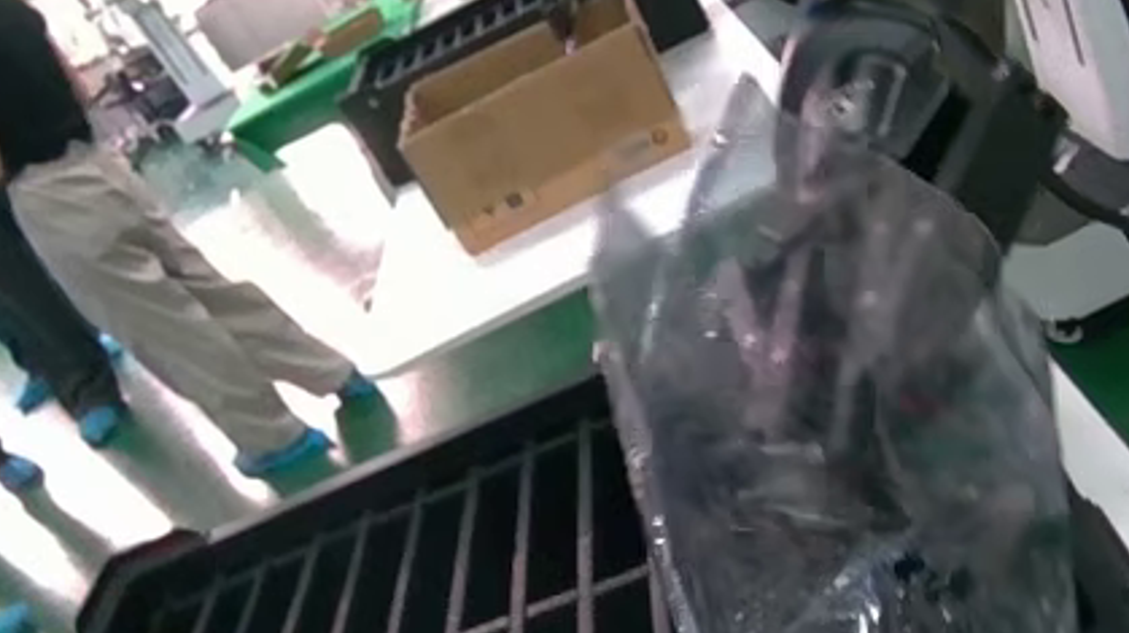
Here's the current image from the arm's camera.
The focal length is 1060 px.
the packaging at (524, 127) width across (m) = 0.30
the packaging at (524, 127) camera distance (m) = 1.22
